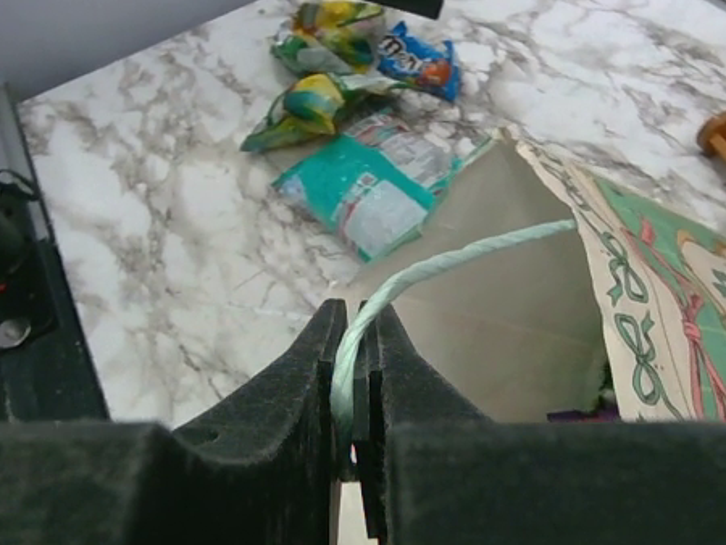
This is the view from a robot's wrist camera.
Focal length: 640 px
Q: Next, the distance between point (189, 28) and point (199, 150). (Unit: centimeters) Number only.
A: 26.3
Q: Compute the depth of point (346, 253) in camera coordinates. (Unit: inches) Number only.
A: 20.9
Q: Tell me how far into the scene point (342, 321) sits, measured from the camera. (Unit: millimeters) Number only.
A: 128
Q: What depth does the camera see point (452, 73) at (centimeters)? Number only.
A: 61.0
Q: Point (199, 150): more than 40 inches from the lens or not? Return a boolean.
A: false
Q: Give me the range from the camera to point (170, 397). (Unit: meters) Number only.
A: 0.483
